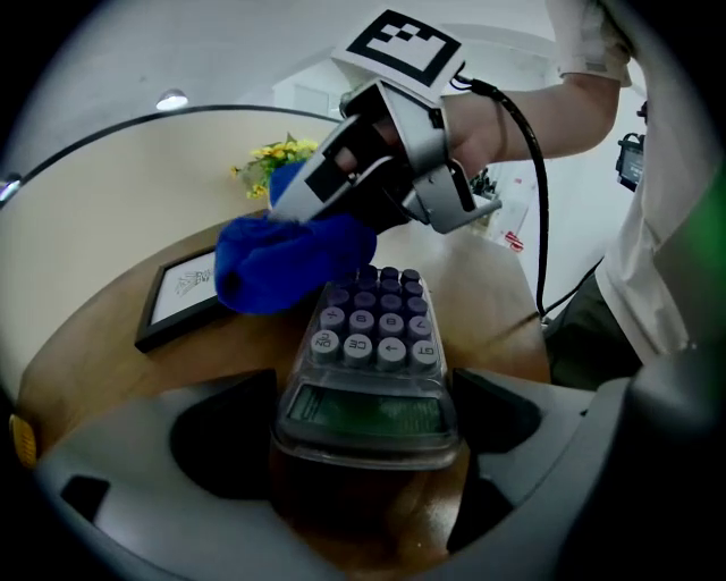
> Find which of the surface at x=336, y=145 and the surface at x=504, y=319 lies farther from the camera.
The surface at x=504, y=319
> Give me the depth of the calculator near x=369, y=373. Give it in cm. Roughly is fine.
9 cm
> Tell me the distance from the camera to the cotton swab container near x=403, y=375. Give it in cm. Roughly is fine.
Not found
